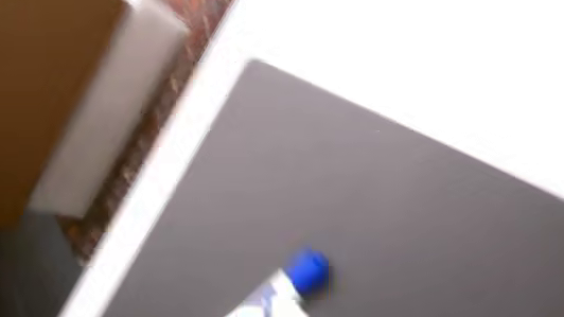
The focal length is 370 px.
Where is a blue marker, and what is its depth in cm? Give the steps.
Location: (305, 270)
Endpoints: (277, 272), (300, 299)
Apparent size = sqrt((300 - 277)^2 + (299 - 272)^2) = 35 px
True size: about 2.5 cm
Distance = focal length * true size / apparent size = 370 * 2.5 / 35 = 26.4 cm
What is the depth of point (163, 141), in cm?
39.2
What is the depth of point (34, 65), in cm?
61.9
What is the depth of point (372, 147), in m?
0.260
